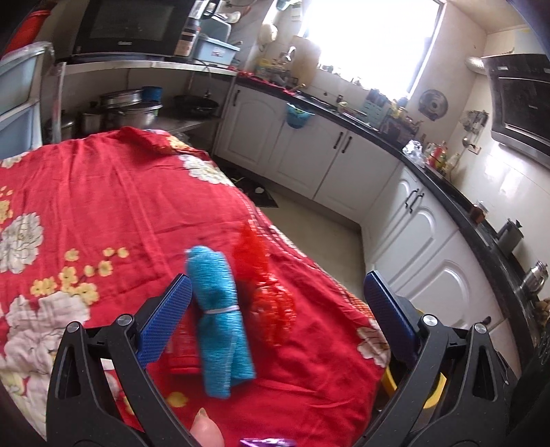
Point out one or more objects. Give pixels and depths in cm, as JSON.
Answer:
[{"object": "blue cloth roll", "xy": [219, 320], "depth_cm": 17.3}, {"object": "red wrapper", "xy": [265, 285], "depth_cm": 23.0}]

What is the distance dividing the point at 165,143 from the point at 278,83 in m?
1.451

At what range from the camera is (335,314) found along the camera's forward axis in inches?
10.93

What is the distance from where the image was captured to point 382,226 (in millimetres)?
1175

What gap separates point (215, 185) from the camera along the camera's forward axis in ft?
1.322

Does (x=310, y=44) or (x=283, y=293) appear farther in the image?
(x=310, y=44)

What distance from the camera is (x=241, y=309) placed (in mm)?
215

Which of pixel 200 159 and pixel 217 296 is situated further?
pixel 200 159

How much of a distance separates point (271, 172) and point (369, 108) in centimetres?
104.2

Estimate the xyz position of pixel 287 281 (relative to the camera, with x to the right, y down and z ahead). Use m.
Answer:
(0.018, 0.092, 0.302)

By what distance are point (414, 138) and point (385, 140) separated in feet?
1.509

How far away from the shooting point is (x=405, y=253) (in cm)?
82.8

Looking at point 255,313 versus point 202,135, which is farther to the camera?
point 202,135

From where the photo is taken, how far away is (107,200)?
10.26 inches

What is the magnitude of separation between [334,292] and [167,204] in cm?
30.2

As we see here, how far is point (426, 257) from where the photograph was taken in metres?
0.664

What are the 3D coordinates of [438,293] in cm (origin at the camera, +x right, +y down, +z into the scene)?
(54.0, 24.7, 51.1)

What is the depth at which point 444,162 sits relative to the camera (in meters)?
1.226
